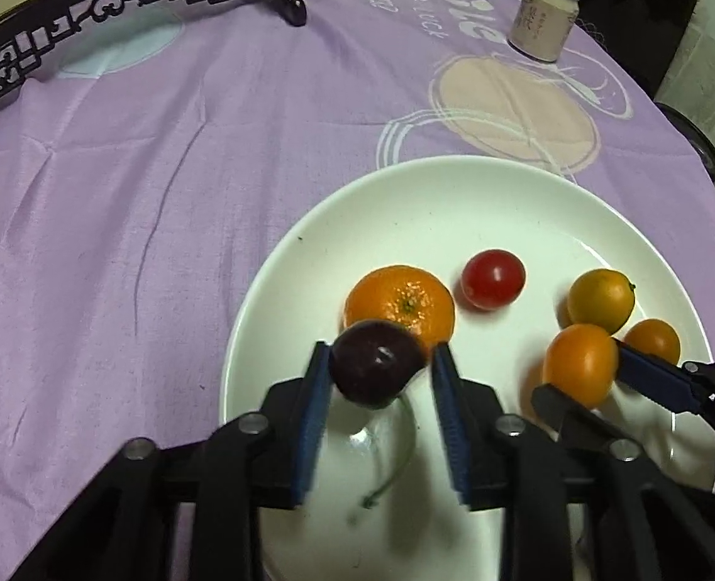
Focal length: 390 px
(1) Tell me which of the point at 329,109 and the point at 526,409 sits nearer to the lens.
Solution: The point at 526,409
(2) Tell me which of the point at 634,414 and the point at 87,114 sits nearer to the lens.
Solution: The point at 634,414
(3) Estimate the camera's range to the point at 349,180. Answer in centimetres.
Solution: 22.2 centimetres
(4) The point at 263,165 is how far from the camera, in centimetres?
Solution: 22.2 centimetres
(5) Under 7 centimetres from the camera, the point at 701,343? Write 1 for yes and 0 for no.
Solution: 0
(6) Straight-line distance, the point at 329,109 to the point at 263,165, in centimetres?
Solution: 7.4 centimetres
